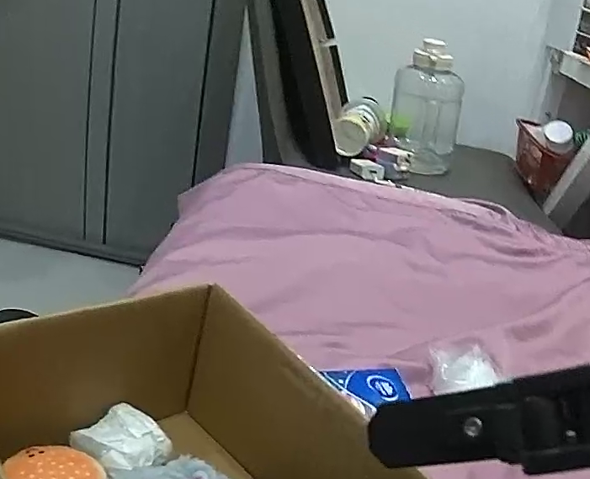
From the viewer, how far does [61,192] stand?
1.474 metres

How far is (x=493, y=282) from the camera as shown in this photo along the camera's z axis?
2.047 feet

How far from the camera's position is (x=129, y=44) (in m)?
1.307

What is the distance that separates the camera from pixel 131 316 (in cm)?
31.7

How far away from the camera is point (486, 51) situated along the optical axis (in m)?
1.213

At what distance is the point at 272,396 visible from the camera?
1.050ft

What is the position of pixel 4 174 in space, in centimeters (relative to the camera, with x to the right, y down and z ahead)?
(-72.8, -18.7, 147.7)

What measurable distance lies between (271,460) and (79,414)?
4.26 inches

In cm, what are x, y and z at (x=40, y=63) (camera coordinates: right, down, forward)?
(-57.8, -43.3, 135.2)

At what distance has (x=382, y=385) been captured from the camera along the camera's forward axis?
424 millimetres

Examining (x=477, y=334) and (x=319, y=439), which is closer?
(x=319, y=439)

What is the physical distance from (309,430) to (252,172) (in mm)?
502

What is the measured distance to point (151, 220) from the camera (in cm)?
146.9

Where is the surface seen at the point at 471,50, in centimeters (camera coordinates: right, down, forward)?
(36.3, -39.5, 121.8)

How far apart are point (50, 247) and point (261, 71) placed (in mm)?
915

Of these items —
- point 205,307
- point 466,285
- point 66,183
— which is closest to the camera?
point 205,307

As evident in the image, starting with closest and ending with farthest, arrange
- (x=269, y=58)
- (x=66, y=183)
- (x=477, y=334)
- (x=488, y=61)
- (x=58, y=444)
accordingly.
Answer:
(x=58, y=444) < (x=477, y=334) < (x=269, y=58) < (x=488, y=61) < (x=66, y=183)

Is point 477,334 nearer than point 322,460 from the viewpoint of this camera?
No

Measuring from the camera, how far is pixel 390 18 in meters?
1.224

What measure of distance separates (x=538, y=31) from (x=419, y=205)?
67.3cm

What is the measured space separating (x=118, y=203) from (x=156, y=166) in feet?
0.460

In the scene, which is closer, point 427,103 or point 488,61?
point 427,103

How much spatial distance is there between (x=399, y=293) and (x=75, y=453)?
1.173 ft
